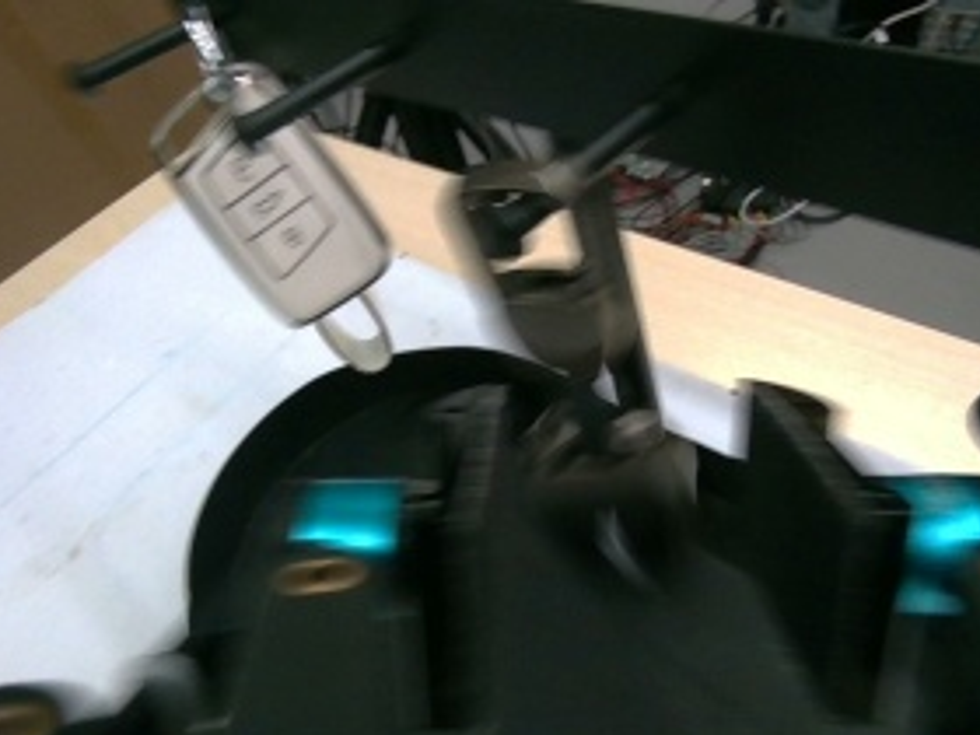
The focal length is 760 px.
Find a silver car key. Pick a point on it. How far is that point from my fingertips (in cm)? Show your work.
Where the fingertips would meet: at (605, 463), depth: about 11.2 cm
Silver car key: at (281, 211), depth: about 20.4 cm
Forward = object depth - fingertip depth = 20.4 - 11.2 = 9.2 cm
Right of the fingertips: about -7.9 cm
Down from the fingertips: about -6.2 cm
Straight-line distance = sqrt(forward^2 + right^2 + down^2) = sqrt(9.2^2 + (-7.9)^2 + (-6.2)^2) = 13.6 cm
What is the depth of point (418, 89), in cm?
16.1
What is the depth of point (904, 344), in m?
0.328
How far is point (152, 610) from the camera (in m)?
0.302
